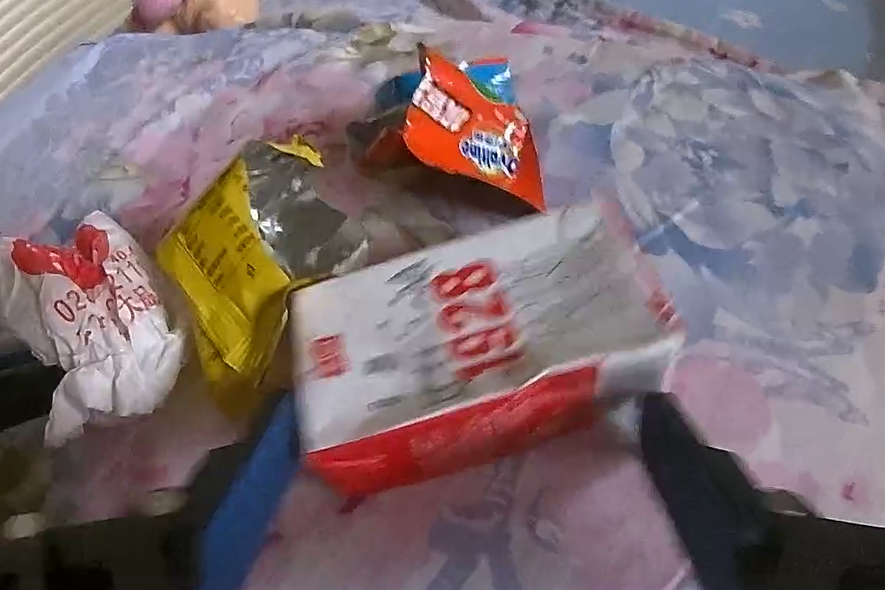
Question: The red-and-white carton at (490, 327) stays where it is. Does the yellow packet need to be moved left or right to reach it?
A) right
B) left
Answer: A

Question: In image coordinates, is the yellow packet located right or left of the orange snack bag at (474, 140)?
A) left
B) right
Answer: A

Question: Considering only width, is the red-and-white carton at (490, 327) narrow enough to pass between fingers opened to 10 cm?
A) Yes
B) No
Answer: A

